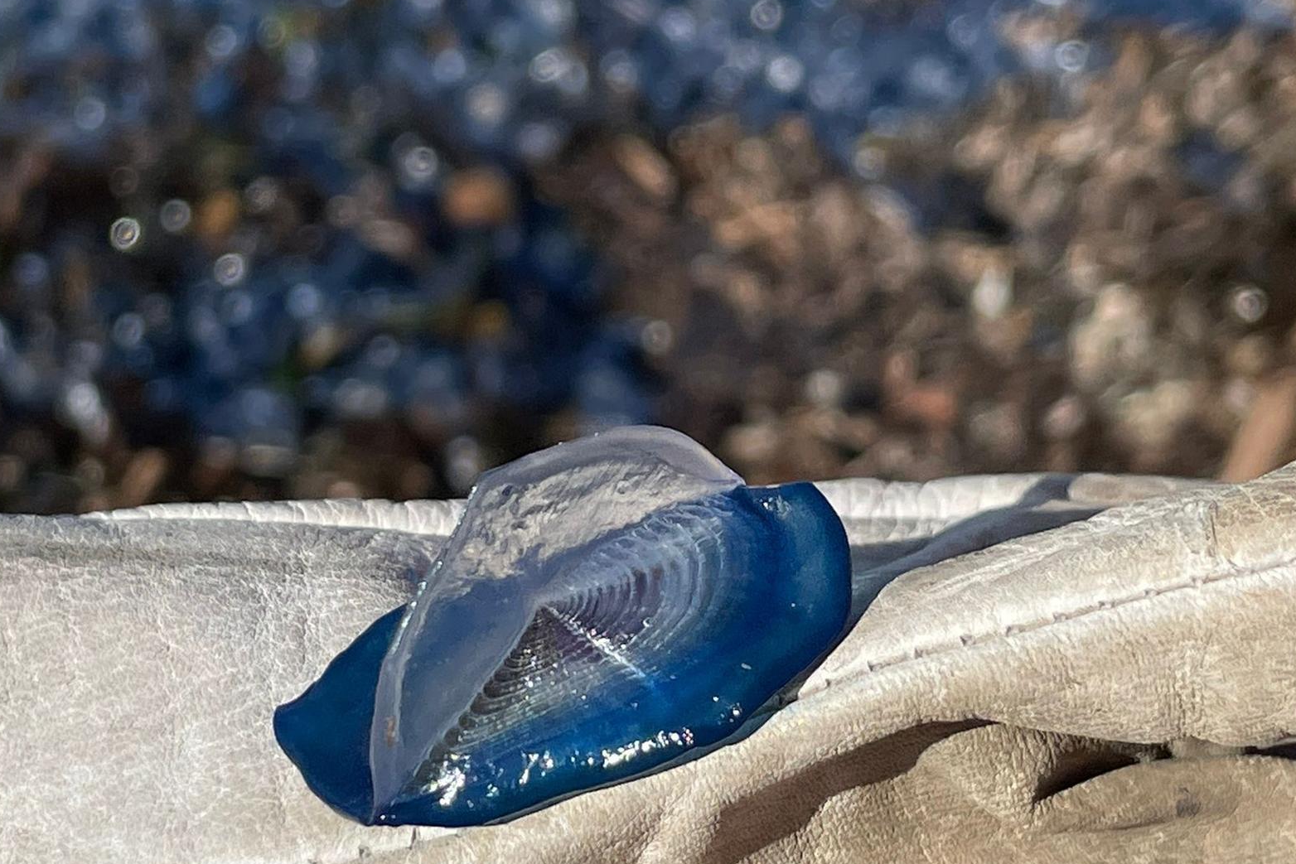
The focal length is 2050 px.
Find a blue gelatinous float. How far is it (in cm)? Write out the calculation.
Position in the image: (577, 636)
Edges: (303, 770), (830, 507)
Span in the image = sqrt((830 - 303)^2 + (770 - 507)^2) = 589 px
Actual span ≈ 5.6 cm
Distance from the camera = focal length * actual span / span in the image = 2050 * 5.6 / 589 = 19.5 cm
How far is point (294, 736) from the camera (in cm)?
20.3
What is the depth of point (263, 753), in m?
0.20
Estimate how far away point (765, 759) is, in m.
0.20
